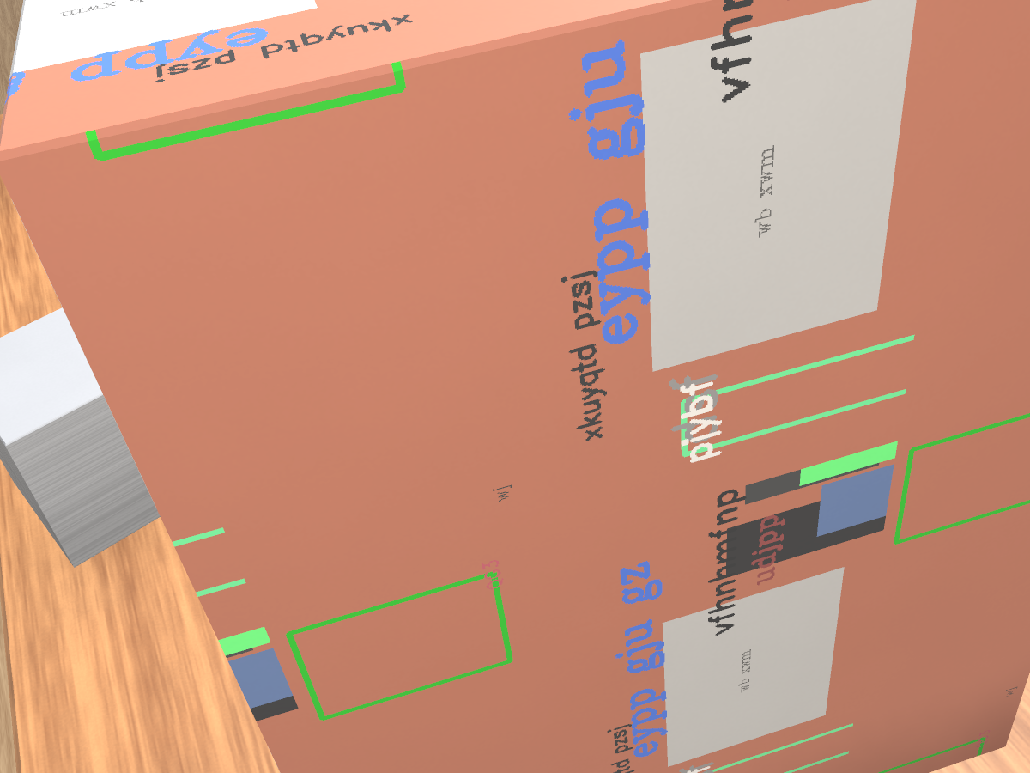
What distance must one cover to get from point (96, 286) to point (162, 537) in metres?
0.26

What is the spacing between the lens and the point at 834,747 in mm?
258

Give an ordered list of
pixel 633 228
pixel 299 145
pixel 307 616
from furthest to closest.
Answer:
pixel 307 616
pixel 633 228
pixel 299 145

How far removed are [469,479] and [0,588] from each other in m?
0.26

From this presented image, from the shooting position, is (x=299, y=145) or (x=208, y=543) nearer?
(x=299, y=145)

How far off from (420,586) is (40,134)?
0.307 ft

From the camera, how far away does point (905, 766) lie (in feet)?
0.90

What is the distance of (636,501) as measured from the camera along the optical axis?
18.6cm

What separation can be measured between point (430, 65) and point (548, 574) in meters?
0.10

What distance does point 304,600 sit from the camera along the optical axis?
179 mm

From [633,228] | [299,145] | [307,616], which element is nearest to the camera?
[299,145]

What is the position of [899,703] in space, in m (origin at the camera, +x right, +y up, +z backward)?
(0.088, -0.073, -0.254)

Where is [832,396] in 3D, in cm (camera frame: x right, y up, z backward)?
(5.3, -0.2, -18.4)

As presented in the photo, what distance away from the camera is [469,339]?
0.510ft

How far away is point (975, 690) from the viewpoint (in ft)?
0.85

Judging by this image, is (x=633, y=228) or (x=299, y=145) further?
(x=633, y=228)

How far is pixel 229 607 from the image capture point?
175 mm

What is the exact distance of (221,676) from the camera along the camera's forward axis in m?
0.33

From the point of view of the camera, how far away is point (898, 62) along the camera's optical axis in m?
0.15

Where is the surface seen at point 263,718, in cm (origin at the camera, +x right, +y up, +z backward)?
(-4.4, -5.8, -19.4)

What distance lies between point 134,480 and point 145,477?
0.23 m

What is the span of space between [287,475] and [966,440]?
122mm
